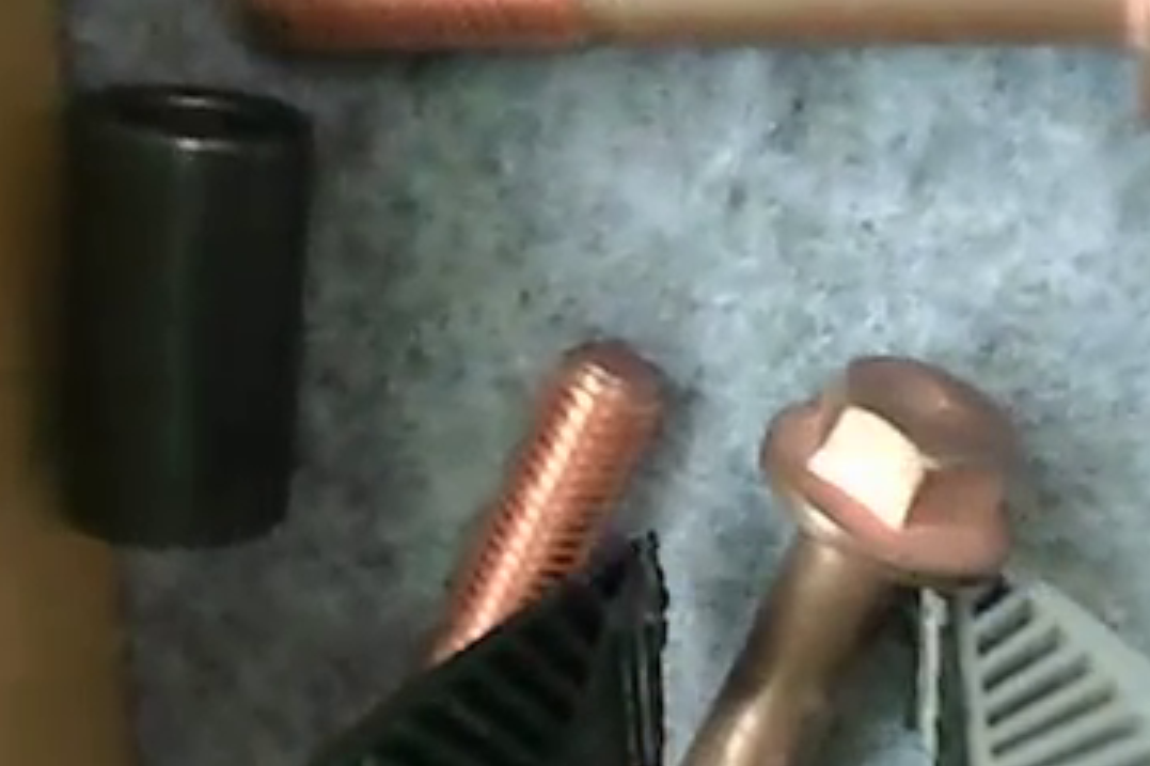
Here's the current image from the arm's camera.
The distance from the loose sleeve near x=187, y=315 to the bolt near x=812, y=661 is 2 inches.
